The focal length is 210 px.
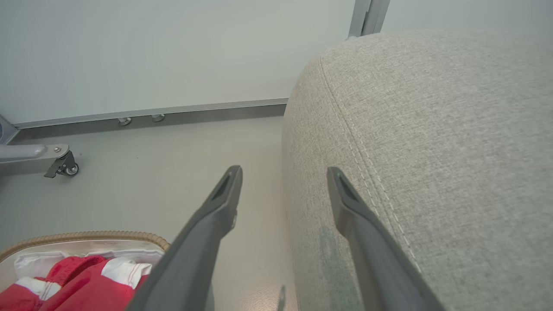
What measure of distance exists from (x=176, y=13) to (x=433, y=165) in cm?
51.9

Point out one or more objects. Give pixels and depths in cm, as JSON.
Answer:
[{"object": "caster", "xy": [65, 166], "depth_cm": 51.1}, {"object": "pale wall", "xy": [173, 51], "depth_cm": 48.1}]

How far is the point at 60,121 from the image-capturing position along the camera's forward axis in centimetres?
58.2

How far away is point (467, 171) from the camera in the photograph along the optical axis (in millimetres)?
114

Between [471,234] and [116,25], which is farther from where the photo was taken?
[116,25]

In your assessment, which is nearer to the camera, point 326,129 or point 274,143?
point 326,129

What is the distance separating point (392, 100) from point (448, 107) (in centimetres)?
3.6

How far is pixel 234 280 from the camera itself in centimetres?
38.5

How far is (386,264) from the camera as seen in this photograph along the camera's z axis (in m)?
0.06

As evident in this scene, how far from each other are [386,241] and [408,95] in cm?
13.6

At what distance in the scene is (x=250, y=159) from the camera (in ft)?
1.85

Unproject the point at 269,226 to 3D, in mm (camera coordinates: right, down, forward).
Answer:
(-13, 150, 448)

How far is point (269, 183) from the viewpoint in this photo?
1.691ft

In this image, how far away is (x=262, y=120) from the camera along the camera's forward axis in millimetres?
664

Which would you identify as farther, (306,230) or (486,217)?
(306,230)

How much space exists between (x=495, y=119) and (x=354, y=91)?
0.10 meters

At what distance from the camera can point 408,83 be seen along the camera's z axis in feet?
0.55

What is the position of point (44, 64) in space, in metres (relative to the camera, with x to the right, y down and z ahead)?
(-0.540, -0.211, 0.460)
